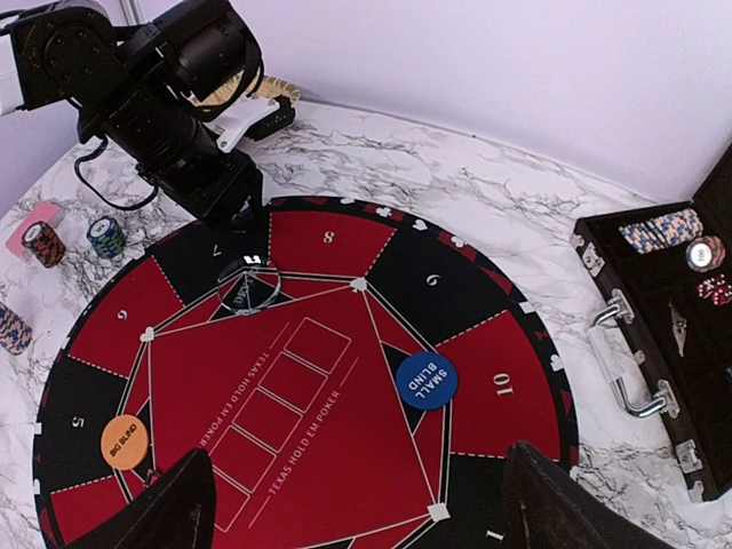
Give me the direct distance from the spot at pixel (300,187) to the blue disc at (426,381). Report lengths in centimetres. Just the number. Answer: 26
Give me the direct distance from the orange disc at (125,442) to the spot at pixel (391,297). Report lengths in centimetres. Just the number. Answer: 26
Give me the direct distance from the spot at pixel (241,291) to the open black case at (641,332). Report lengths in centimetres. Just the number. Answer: 36
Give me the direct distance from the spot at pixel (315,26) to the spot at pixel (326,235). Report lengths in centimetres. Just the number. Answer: 33
